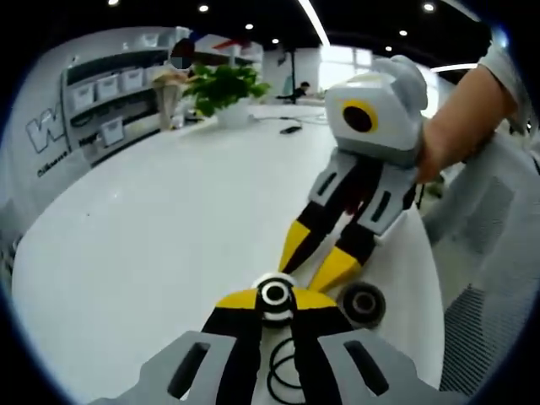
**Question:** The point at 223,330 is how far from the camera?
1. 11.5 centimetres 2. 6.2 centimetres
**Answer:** 2.

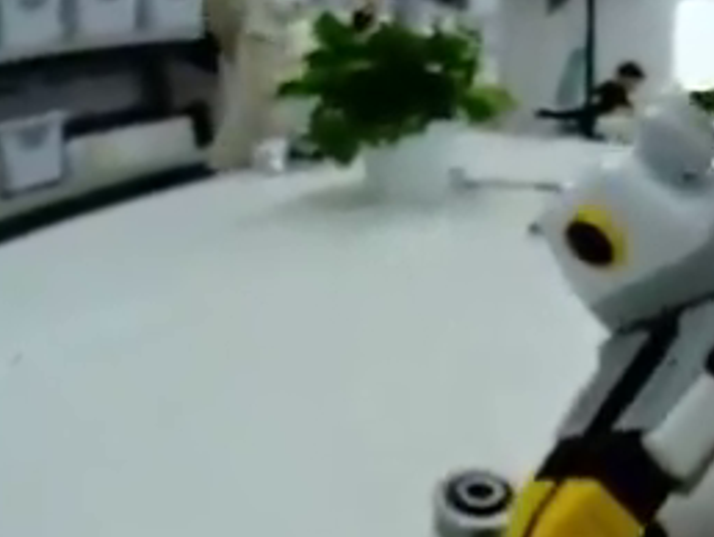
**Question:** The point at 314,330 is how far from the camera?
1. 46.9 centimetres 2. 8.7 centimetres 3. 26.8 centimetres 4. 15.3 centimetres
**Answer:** 1.

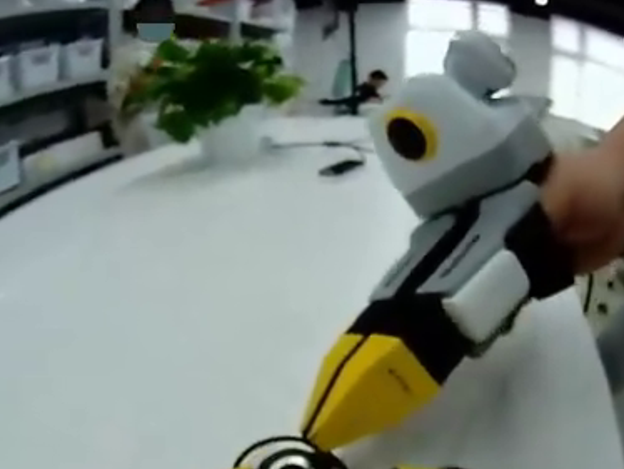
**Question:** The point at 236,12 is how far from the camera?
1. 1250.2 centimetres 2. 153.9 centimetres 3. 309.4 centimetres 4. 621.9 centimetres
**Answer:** 3.

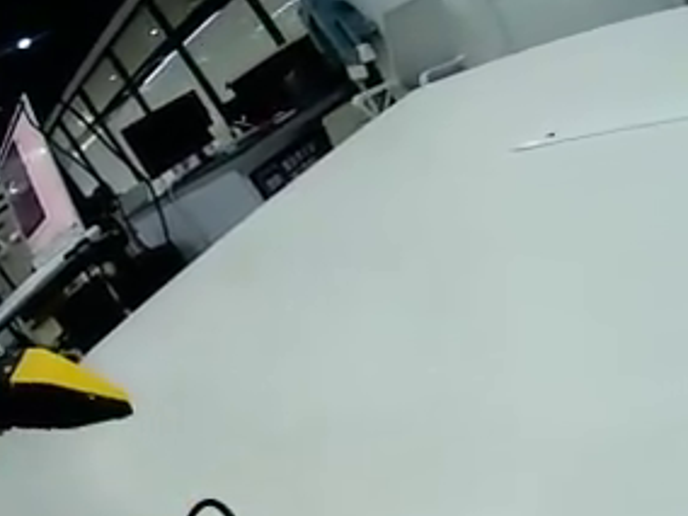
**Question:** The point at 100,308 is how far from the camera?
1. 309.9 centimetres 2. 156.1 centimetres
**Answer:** 1.

